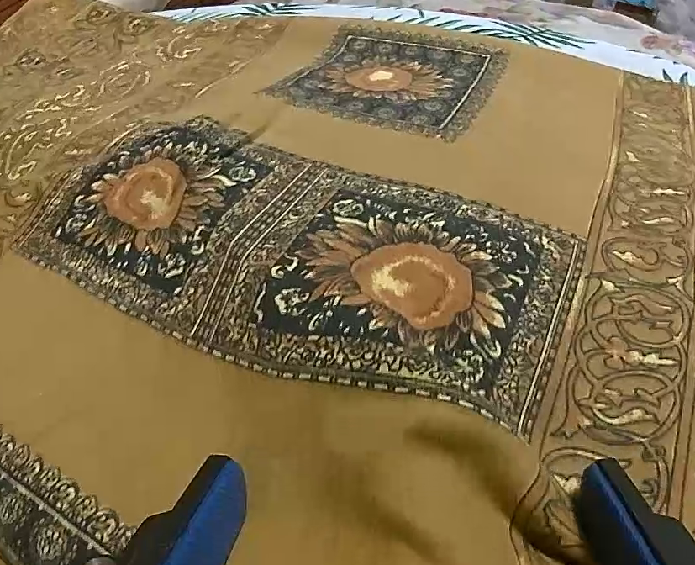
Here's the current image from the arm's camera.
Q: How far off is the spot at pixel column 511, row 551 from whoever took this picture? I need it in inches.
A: Maybe 4.0 in.
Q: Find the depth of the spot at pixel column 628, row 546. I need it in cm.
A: 7.5 cm from the camera.
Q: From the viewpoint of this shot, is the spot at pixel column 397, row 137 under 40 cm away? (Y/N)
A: Y.
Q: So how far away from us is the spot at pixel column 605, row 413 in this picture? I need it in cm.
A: Approximately 12.6 cm.
